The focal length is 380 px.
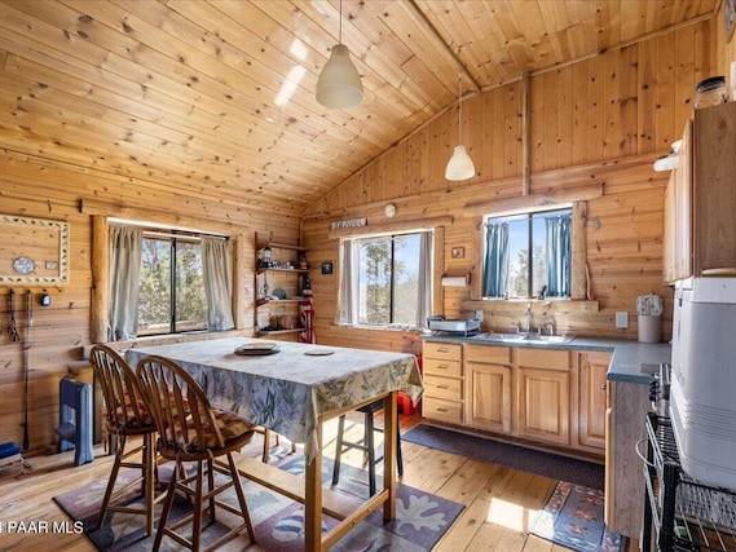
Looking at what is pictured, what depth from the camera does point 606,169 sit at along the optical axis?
11.0 feet

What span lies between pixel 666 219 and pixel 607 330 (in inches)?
42.1

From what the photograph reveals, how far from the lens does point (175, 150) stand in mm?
3617

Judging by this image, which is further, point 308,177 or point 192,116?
point 308,177

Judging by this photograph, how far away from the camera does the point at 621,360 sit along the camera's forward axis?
2390 millimetres

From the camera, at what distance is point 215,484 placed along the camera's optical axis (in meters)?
2.59

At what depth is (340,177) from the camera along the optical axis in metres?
5.04

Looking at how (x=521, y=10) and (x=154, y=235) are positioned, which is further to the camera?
(x=154, y=235)

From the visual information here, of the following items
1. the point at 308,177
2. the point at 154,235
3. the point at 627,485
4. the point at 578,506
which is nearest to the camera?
the point at 627,485

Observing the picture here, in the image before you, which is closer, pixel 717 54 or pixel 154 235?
pixel 717 54

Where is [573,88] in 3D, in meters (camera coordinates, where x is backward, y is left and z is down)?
(-3.53, -1.92, -1.75)

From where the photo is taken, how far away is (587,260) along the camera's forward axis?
11.3ft

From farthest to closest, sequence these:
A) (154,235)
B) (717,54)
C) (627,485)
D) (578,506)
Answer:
(154,235), (717,54), (578,506), (627,485)

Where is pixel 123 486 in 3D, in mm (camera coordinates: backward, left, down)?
(-2564, 1651, 1424)

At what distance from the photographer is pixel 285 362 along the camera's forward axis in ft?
7.23

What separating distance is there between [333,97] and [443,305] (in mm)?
2777

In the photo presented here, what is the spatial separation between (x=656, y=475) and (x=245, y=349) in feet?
7.11

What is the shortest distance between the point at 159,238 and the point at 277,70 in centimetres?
222

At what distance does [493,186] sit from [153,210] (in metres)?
3.54

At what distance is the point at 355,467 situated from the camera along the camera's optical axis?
2905mm

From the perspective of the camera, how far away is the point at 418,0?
9.17 ft

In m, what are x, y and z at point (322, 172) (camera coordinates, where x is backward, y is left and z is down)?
(-4.78, 0.57, -1.31)

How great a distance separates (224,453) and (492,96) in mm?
4004
